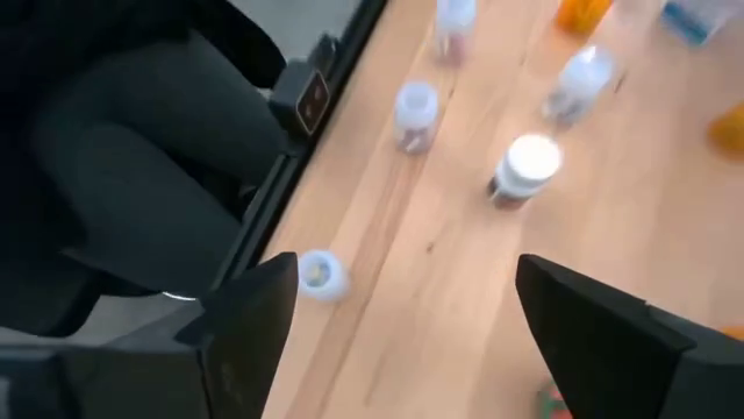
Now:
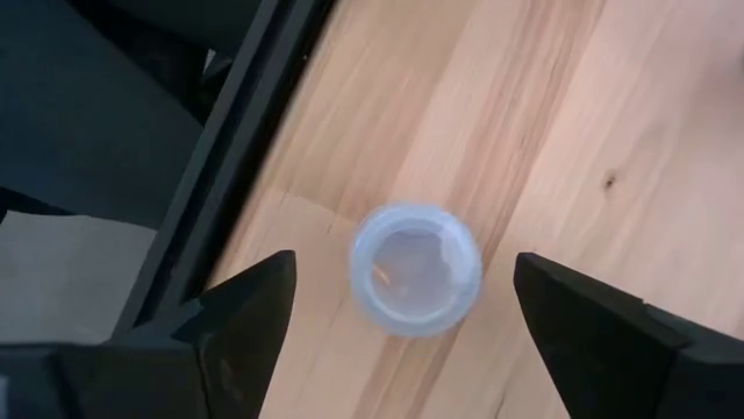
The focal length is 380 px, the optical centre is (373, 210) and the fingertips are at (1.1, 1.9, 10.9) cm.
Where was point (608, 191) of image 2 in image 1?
[428, 253]
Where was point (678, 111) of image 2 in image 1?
[460, 213]
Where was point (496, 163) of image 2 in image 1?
[375, 243]
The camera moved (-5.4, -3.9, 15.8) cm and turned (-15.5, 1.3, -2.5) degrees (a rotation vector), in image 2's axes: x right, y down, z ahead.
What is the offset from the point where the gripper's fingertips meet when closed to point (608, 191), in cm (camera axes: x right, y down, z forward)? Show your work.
In image 1: (428, 253)
Lens distortion: small
With the camera's turn undone = (428, 253) rotated by (15.5, -1.3, 2.5) degrees = (420, 152)
Shift in x = 420 - 608 = -188 px
Pixels from centre = 420 - 373 = 47 px
Depth = (focal length · move right - pixels from centre · move ahead) / shift = (380 · (-5.4) - 47 · 15.8) / (-188) = (-2052 - 742.6) / (-188) = -2794.6 / (-188) = 14.9 cm
Right of the camera ≈ 9.4 cm
Down from the camera ≈ -0.8 cm
Offset = (right, down, depth) - fingertips = (9.4, -0.8, 14.9) - (1.1, 1.9, 10.9) = (8.3, -2.7, 4.0) cm
Between the fingers? no
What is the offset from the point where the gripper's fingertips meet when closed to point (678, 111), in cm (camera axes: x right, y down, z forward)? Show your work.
In image 1: (460, 213)
Lens distortion: small
With the camera's turn undone = (460, 213) rotated by (15.5, -1.3, 2.5) degrees = (456, 112)
Shift in x = 456 - 678 = -222 px
Pixels from centre = 456 - 373 = 83 px
Depth = (focal length · move right - pixels from centre · move ahead) / shift = (380 · (-5.4) - 83 · 15.8) / (-222) = (-2052 - 1311.4) / (-222) = -3363.4 / (-222) = 15.2 cm
Right of the camera ≈ 12.4 cm
Down from the camera ≈ -4.0 cm
Offset = (right, down, depth) - fingertips = (12.4, -4.0, 15.2) - (1.1, 1.9, 10.9) = (11.3, -5.9, 4.3) cm
Between the fingers? no
